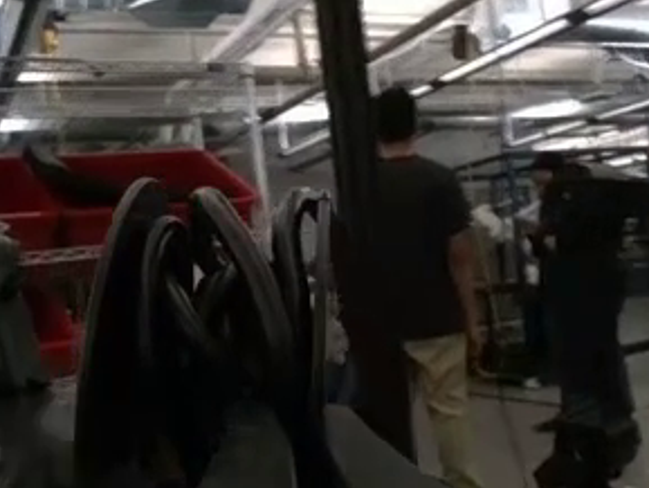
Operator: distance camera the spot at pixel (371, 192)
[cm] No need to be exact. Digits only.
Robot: 65
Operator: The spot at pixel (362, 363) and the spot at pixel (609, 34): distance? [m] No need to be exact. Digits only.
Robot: 5.59
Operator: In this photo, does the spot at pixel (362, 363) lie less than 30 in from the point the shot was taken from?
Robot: yes
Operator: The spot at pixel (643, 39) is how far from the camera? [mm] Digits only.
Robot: 5678
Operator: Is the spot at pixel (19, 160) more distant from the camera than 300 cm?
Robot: no
